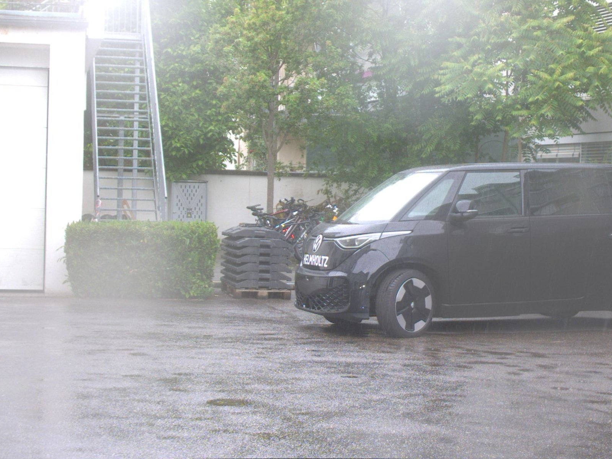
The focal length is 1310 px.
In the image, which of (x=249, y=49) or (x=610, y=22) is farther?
(x=610, y=22)

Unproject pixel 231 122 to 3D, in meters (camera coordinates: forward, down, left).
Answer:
(30.29, -2.46, 1.71)

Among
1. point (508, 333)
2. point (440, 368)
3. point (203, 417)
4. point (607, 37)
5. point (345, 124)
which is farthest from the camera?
point (345, 124)

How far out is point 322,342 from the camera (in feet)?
41.7

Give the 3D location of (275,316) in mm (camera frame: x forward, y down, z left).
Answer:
(15705, 1034, 371)

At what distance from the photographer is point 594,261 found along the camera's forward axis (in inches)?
569

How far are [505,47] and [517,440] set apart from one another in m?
18.3

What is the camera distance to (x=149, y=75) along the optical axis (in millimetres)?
27887

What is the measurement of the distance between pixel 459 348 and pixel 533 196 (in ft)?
8.04

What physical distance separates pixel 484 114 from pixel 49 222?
8.92m

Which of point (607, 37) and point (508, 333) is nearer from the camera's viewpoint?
point (508, 333)

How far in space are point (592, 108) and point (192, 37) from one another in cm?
930

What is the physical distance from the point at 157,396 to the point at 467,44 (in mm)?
18001

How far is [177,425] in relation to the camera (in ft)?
26.1

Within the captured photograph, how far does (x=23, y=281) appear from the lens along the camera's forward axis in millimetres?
19707

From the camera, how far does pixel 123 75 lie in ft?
98.3

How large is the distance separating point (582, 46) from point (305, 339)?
13.8 meters

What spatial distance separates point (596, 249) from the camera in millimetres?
14382

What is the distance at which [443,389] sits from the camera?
9.87 m

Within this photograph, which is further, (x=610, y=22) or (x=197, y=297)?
(x=610, y=22)

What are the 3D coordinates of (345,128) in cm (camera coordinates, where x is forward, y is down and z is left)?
(2797, -214, -86)

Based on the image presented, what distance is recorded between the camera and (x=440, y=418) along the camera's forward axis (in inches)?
340

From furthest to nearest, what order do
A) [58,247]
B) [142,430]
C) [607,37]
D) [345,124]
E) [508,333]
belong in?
[345,124] → [607,37] → [58,247] → [508,333] → [142,430]
